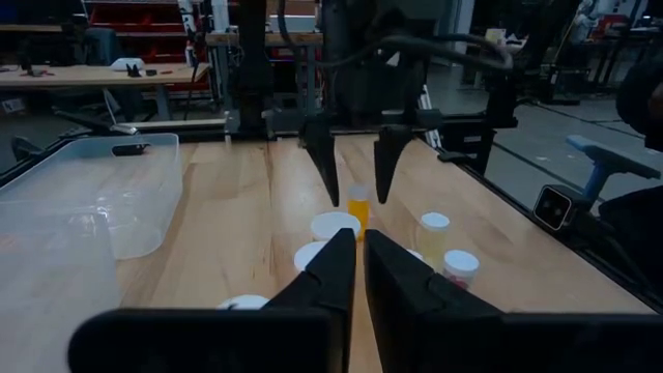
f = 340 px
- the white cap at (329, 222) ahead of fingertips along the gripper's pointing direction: 179 millimetres
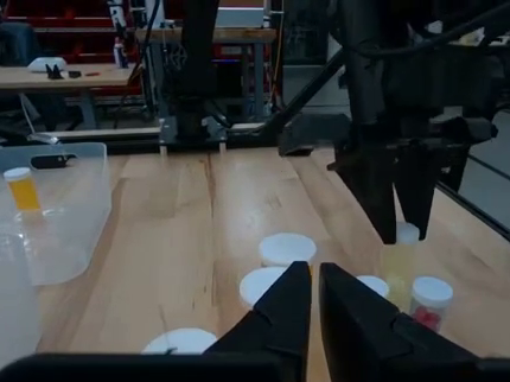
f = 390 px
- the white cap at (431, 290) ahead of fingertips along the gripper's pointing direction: 136 millimetres
